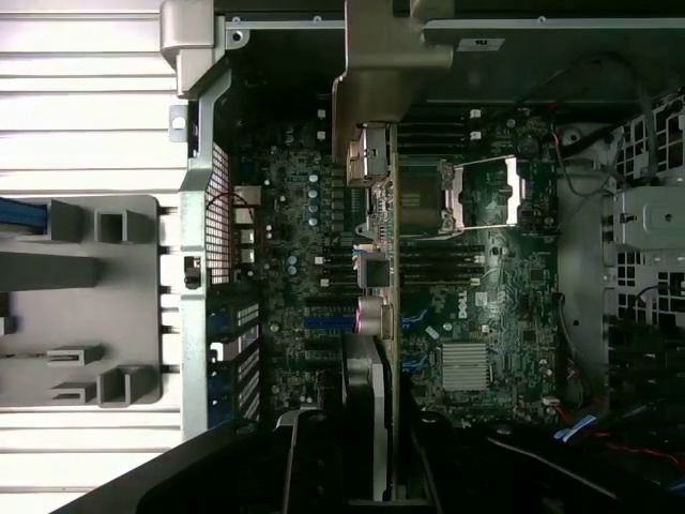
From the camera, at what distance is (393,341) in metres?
0.130

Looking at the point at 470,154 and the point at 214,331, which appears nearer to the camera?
the point at 214,331

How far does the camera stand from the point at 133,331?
41.8 cm

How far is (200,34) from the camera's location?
0.839ft

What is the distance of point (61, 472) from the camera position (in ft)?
1.377

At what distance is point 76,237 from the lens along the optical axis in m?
0.412

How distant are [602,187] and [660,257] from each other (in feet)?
0.256

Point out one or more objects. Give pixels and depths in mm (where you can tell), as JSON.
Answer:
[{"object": "motherboard", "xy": [482, 311], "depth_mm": 402}, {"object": "gpu", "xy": [376, 269]}]

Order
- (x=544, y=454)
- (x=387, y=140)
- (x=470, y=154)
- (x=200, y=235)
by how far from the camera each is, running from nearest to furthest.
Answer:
(x=544, y=454)
(x=387, y=140)
(x=200, y=235)
(x=470, y=154)

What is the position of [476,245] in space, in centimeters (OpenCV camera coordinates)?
(12.9, -1.6, 40.1)

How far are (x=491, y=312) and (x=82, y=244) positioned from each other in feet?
1.341

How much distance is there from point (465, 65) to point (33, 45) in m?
0.429

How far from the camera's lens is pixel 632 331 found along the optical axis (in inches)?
13.35

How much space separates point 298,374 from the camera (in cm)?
40.2

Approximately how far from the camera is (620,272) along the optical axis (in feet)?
1.334

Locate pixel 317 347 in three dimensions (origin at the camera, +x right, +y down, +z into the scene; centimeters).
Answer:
(-2.3, 8.1, 40.1)

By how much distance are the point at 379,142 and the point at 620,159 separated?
387 mm

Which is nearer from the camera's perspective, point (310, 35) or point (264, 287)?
point (310, 35)
